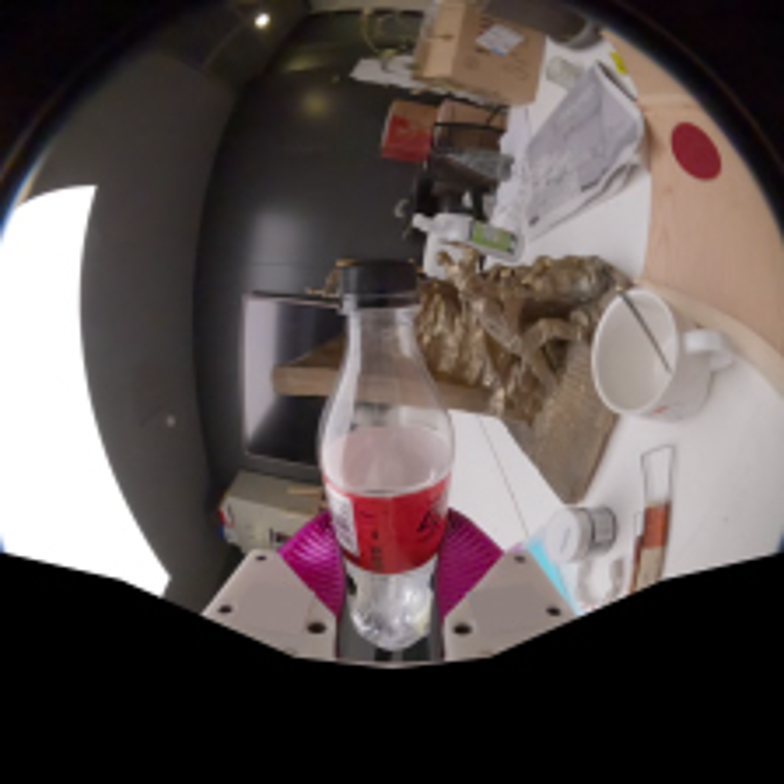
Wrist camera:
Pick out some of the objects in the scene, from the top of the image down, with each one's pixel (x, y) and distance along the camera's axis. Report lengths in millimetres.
- bronze sculpture: [505, 330], 298 mm
- cardboard box: [257, 509], 2548 mm
- small white jar: [572, 533], 219 mm

